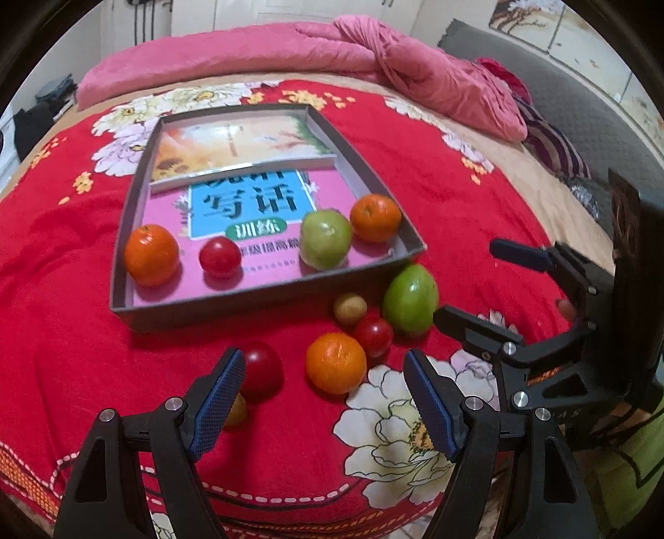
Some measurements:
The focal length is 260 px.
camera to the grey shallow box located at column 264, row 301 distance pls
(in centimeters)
approximately 15.9 cm
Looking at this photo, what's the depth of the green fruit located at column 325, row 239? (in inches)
approximately 6.4 in
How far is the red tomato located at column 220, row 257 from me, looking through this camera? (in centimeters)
approximately 15.6 cm
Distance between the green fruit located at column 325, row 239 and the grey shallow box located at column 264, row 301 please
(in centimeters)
approximately 5.6 cm
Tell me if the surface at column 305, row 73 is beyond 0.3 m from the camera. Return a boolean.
true
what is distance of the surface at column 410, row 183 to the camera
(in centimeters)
approximately 28.6 cm
